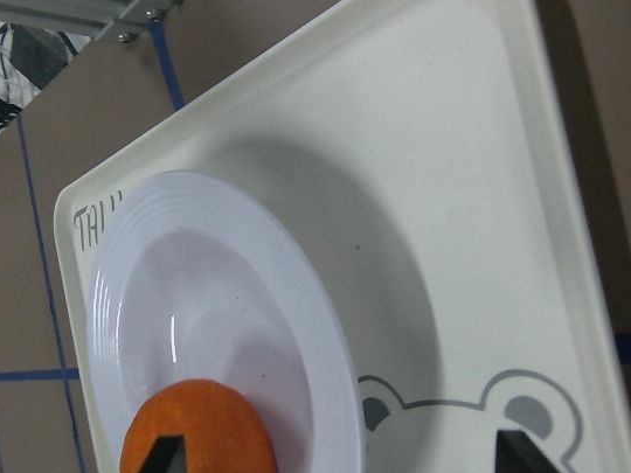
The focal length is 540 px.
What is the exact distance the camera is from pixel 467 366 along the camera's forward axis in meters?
0.21

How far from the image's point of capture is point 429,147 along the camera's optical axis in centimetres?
21.3

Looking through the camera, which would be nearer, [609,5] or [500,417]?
[609,5]

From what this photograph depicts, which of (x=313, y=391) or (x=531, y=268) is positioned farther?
(x=313, y=391)

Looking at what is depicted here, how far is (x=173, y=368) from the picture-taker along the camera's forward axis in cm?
34.2

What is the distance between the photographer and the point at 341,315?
0.815 feet

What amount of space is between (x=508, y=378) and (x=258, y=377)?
139mm

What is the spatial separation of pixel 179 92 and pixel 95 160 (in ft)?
0.38

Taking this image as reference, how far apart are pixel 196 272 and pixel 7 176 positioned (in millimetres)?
321

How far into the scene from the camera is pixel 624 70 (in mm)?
169

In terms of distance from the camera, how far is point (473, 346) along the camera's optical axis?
0.676 feet

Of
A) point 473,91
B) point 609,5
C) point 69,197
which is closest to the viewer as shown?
point 609,5

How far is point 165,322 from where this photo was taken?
13.39 inches

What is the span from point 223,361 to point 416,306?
137 mm

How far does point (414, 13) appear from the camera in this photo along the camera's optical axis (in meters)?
0.21

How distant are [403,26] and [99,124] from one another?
0.838 feet

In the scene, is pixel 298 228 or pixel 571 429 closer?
pixel 571 429

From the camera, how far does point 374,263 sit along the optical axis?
0.768 ft

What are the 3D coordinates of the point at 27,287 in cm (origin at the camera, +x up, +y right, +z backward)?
(-5.0, -27.9, -51.5)

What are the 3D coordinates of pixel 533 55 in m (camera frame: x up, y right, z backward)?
(0.059, 0.071, -0.182)

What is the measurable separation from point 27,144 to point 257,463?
375 mm

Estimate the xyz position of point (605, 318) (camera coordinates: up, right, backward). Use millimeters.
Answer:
(-26, 91, -173)

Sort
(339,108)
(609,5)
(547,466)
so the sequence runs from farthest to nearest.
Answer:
1. (339,108)
2. (609,5)
3. (547,466)
